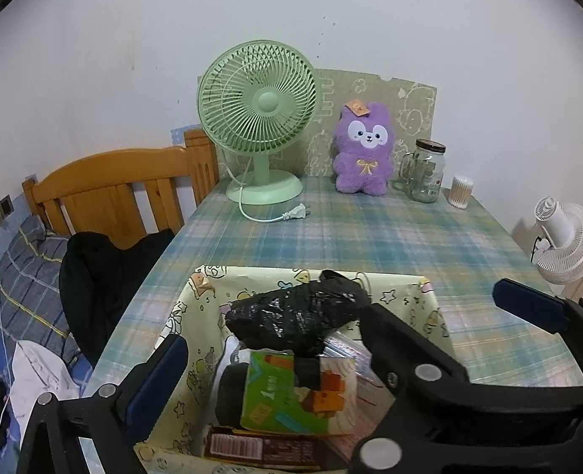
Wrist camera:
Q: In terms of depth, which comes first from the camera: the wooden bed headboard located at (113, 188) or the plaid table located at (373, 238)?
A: the plaid table
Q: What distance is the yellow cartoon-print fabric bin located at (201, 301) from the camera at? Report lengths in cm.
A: 19.4 cm
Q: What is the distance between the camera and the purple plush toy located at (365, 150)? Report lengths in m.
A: 0.518 m
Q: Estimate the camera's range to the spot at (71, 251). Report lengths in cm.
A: 52.5 cm
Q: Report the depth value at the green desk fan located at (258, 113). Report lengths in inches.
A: 15.1 in
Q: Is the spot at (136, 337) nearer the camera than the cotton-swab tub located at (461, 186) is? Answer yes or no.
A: yes
